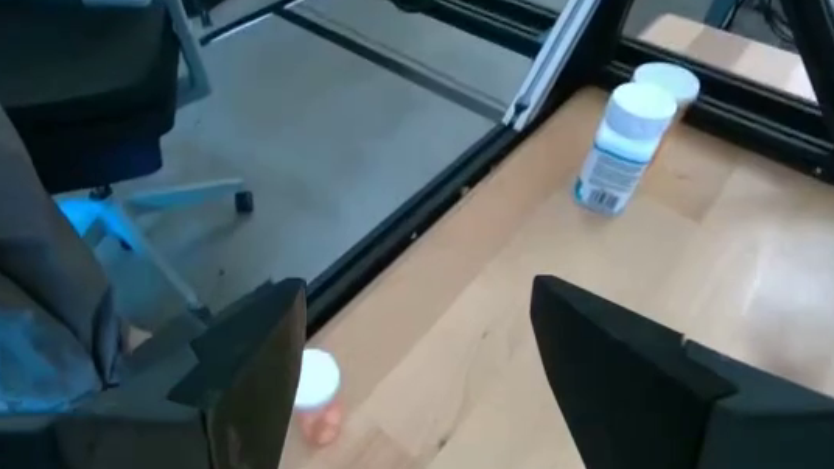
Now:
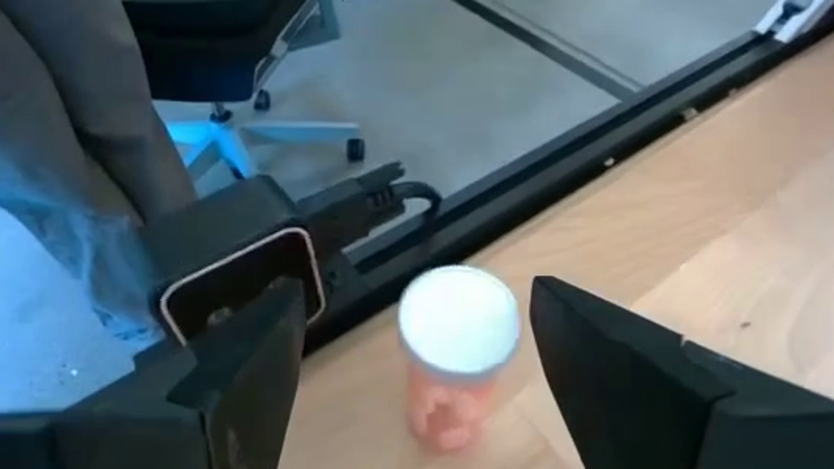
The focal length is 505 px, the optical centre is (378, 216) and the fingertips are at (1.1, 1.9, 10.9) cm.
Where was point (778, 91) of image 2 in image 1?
[517, 166]
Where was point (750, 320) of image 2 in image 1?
[488, 330]
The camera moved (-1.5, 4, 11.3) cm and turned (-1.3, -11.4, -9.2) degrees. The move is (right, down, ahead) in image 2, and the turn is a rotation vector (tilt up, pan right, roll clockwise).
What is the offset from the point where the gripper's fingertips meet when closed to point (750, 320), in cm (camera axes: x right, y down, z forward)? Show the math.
Same point in image 1: (488, 330)
Lens distortion: small
Without the rotation = (488, 330) rotated by (1.3, 11.4, 9.2) degrees = (578, 350)
Shift in x = 578 - 750 = -172 px
Pixels from centre = 578 - 378 = 200 px
Depth = (focal length * move right - pixels from centre * move ahead) / shift = (505 * (-1.5) - 200 * 11.3) / (-172) = (-757.5 - 2260) / (-172) = -3017.5 / (-172) = 17.5 cm
Right of the camera: about 13.1 cm
Down from the camera: about 3.7 cm
Offset = (right, down, depth) - fingertips = (13.1, 3.7, 17.5) - (1.1, 1.9, 10.9) = (12.0, 1.8, 6.6) cm
If I closed now, would that point be between the fingertips? no
